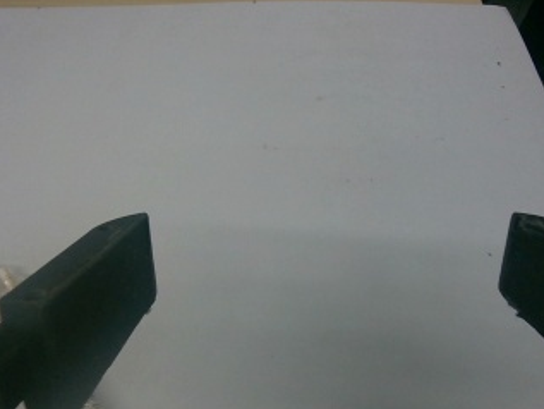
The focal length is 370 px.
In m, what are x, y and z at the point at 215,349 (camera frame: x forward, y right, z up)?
(0.154, -0.023, -0.060)

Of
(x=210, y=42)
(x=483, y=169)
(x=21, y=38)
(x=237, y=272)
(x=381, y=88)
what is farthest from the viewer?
(x=21, y=38)

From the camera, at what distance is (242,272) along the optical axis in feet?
0.569

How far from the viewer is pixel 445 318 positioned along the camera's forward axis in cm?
15.2

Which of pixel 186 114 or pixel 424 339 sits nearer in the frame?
pixel 424 339

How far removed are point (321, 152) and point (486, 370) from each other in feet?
0.430

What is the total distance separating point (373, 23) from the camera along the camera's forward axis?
282 mm

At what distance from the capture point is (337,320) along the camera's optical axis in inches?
6.14

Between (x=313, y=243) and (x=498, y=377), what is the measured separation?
9.2 cm

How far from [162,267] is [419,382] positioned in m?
0.121

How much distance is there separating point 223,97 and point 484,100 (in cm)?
16.6

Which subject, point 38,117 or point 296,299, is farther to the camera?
point 38,117

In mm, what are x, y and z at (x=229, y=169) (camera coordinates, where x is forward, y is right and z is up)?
(212, -24, 20)

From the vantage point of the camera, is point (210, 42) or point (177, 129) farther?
point (210, 42)

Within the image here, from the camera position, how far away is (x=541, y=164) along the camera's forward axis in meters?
0.193

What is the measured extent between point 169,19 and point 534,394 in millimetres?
340

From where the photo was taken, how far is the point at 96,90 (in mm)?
267

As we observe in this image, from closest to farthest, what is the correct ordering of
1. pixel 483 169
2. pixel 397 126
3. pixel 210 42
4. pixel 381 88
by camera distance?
1. pixel 483 169
2. pixel 397 126
3. pixel 381 88
4. pixel 210 42

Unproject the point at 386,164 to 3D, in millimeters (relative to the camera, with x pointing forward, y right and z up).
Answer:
(203, 64, 22)

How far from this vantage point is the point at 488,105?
8.74 inches

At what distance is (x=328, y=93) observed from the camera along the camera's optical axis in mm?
241

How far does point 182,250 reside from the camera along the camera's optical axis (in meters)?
0.184

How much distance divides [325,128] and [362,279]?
0.325 ft
